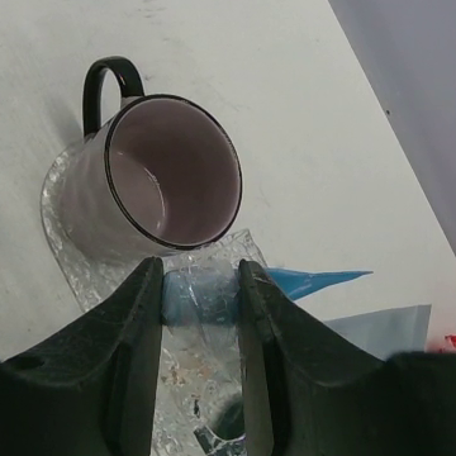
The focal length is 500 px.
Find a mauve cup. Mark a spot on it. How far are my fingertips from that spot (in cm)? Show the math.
Where the fingertips would meet: at (199, 272), depth ≈ 14.9 cm
Mauve cup: at (153, 183), depth ≈ 35.3 cm
Ahead = object depth − fingertip depth = 35.3 − 14.9 = 20.4 cm
Right of the fingertips ≈ -3.6 cm
Down from the fingertips ≈ -3.8 cm
Total distance = √(ahead² + right² + down²) = √(20.4² + (-3.6)² + (-3.8)²) = 21.1 cm
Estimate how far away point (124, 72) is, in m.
0.281
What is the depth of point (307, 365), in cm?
7.3
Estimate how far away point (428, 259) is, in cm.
55.5
